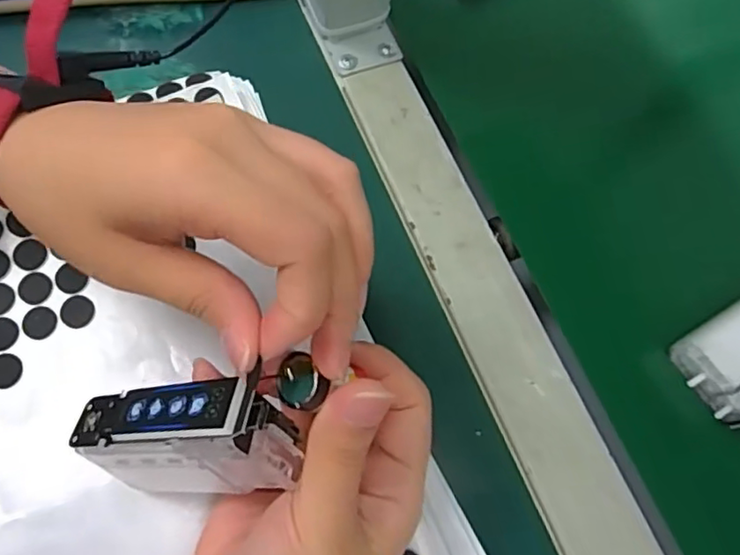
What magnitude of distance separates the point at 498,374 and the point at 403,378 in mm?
97

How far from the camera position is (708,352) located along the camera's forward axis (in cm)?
29.8

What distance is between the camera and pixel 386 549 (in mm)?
204

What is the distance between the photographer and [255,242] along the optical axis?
15.0cm

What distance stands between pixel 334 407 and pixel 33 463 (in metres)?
0.143

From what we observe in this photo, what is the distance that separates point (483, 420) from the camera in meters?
0.291

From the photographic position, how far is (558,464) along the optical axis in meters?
0.291

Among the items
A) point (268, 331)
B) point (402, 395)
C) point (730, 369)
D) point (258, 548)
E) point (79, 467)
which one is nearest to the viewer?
point (268, 331)

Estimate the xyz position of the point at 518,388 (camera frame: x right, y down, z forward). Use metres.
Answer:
(0.065, 0.049, 0.297)

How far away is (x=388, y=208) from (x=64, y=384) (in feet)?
0.580

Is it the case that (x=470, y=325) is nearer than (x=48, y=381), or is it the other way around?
(x=48, y=381)

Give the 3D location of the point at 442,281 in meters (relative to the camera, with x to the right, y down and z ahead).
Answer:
(0.034, 0.001, 0.308)

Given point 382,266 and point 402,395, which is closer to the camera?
point 402,395

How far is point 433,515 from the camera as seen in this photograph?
0.258m

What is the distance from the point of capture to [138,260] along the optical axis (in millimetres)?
162

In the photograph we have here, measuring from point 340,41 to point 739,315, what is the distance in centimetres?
24.0

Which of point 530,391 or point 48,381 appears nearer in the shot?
point 48,381

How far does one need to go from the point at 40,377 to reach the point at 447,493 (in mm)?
178

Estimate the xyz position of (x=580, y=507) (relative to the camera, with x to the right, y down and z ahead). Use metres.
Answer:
(0.087, 0.097, 0.289)

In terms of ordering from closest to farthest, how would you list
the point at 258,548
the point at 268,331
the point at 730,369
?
the point at 268,331, the point at 258,548, the point at 730,369

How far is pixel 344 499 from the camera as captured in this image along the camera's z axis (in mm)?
186

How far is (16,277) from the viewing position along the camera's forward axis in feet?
0.837

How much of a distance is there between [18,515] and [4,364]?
61 mm
